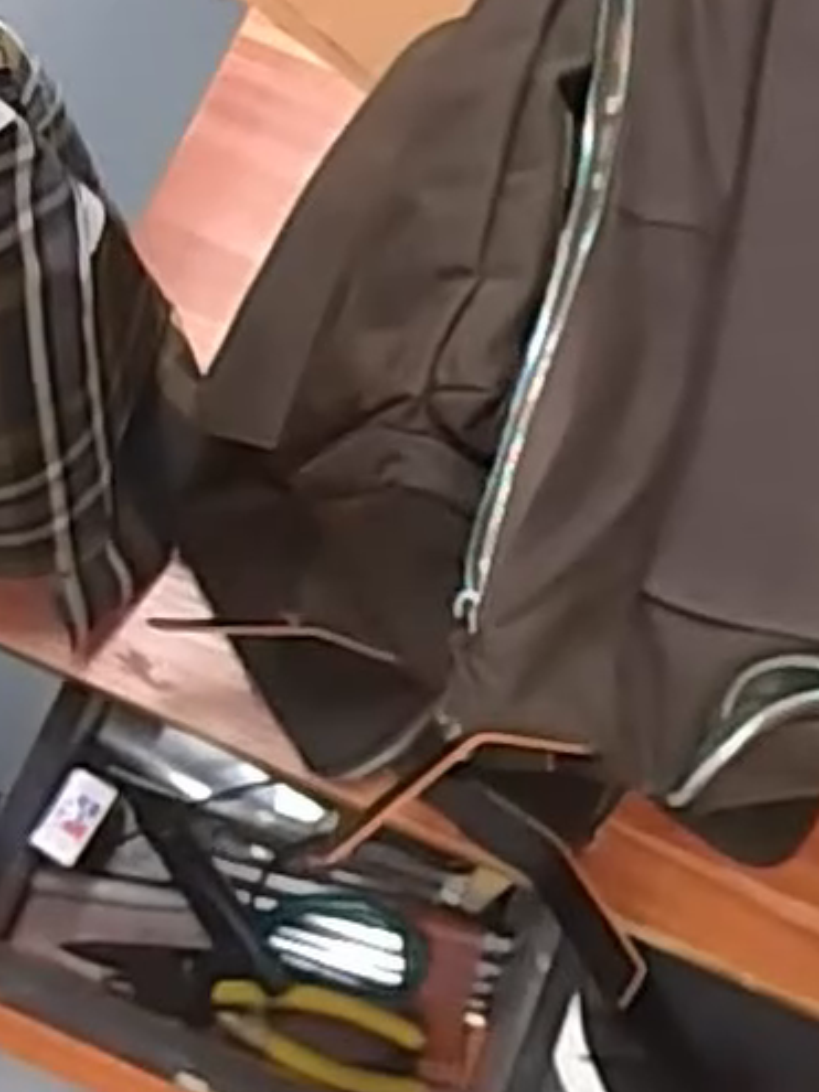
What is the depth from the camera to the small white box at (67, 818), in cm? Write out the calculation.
Opposite edges: (98, 775), (47, 859)
Actual span parallel to the image plane: about 4.5 cm
Apparent span = sqrt((98 - 47)^2 + (859 - 775)^2) = 98 px
Focal length: about 1570 px
Distance = focal length * actual span / apparent span = 1570 * 4.5 / 98 = 72.1 cm
